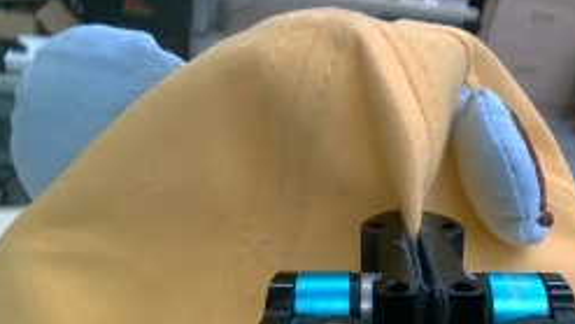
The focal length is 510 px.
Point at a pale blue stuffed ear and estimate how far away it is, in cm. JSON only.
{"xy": [501, 168], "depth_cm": 13.3}
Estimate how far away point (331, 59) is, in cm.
12.0
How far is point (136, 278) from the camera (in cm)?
12.7
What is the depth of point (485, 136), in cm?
13.6
